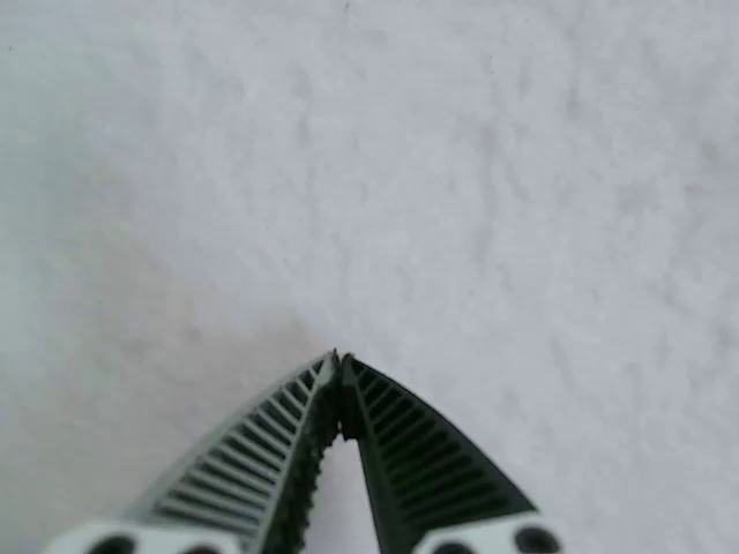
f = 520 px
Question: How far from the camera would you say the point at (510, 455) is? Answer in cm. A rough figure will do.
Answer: I'd estimate 13 centimetres.

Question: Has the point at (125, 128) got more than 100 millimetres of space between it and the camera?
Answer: yes

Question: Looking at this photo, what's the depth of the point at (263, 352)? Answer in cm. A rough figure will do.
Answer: Looks like 14 centimetres.

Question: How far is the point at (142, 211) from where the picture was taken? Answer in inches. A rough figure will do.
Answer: The depth is 6 inches.

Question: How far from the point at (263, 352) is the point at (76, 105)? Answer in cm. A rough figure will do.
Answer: roughly 9 centimetres

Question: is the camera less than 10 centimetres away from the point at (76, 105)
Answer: no

